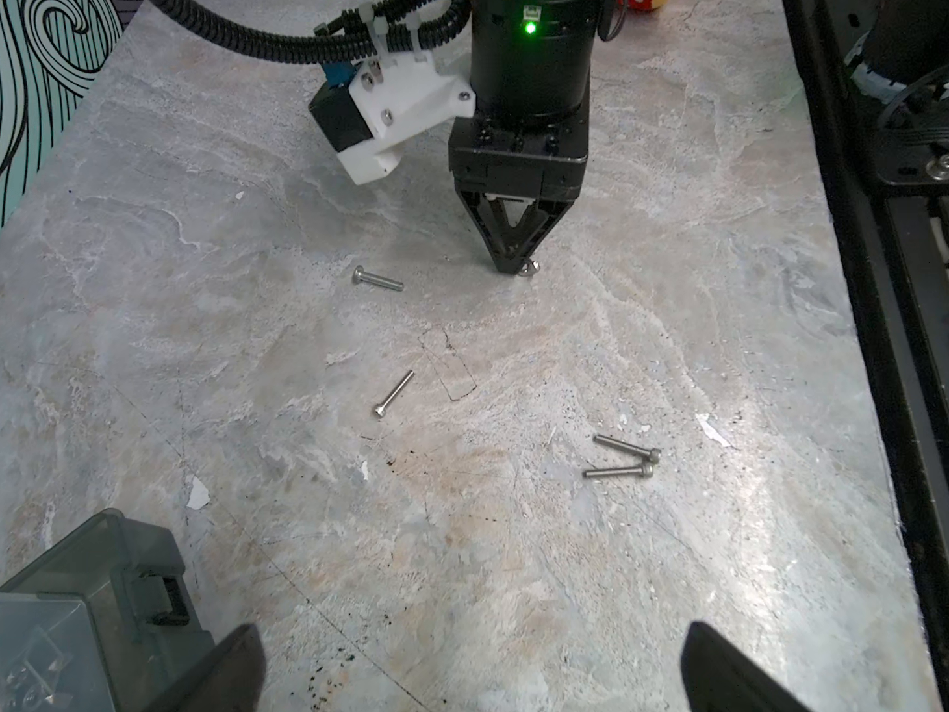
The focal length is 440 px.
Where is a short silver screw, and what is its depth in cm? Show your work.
Position in the image: (647, 455)
Edges: (595, 442), (659, 457)
Size in pixels = √((659 - 595)² + (457 - 442)²) = 66 px
Physical size ≈ 3.6 cm
Distance from the camera = focal length × physical size / size in pixels = 440 × 3.6 / 66 = 24.0 cm
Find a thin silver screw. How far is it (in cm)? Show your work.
Position in the image: (379, 408)
Edges: (376, 414), (414, 374)
Size in pixels = √((414 - 376)² + (414 - 374)²) = 55 px
Physical size ≈ 3.4 cm
Distance from the camera = focal length × physical size / size in pixels = 440 × 3.4 / 55 = 27.2 cm
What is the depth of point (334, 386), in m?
0.294
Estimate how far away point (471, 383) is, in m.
0.278
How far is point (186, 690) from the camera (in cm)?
7.0
